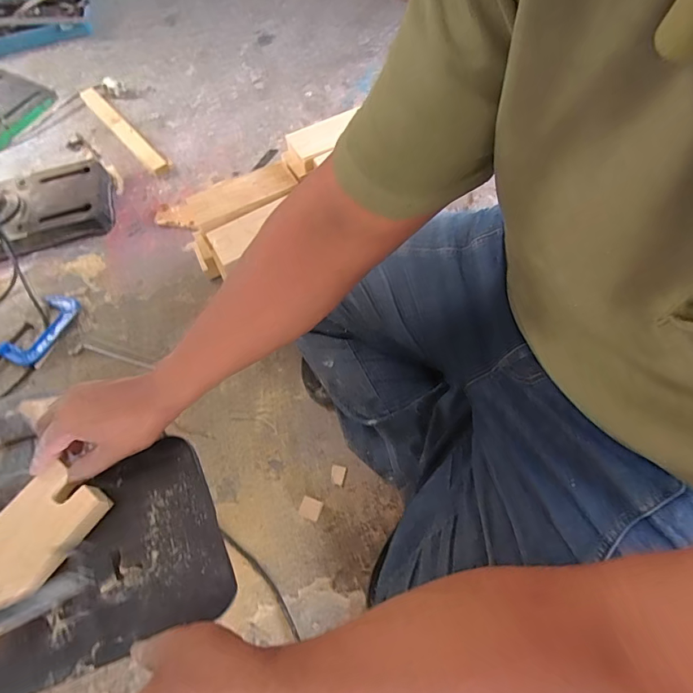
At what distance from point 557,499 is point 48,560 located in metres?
0.46

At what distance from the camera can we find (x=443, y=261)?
51.0 centimetres

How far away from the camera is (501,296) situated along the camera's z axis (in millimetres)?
436

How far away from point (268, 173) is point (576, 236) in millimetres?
588

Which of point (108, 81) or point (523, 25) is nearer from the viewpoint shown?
point (523, 25)

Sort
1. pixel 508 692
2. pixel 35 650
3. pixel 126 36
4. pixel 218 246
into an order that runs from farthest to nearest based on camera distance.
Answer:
pixel 126 36, pixel 218 246, pixel 35 650, pixel 508 692

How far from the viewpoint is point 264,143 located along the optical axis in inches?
36.97

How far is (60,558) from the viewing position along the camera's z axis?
1.309 ft

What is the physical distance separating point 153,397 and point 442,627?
0.31 m

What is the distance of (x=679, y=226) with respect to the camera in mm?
198

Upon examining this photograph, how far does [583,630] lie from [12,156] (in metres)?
1.29

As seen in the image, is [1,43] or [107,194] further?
[1,43]

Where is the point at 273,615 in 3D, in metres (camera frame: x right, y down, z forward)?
(-0.094, 0.344, 0.551)

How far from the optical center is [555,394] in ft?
1.22

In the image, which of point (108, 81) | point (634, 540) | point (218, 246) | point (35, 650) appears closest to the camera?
point (634, 540)

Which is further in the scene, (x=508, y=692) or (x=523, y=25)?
(x=508, y=692)

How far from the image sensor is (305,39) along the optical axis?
1080 millimetres

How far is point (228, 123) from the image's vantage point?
3.183ft

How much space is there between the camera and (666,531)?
12.85 inches

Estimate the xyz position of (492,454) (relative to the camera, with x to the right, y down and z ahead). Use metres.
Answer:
(0.133, 0.098, 0.392)

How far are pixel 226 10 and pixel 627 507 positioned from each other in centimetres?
142.9

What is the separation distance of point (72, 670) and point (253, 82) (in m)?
1.12

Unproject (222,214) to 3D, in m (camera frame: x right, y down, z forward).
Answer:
(-0.198, -0.210, 0.687)
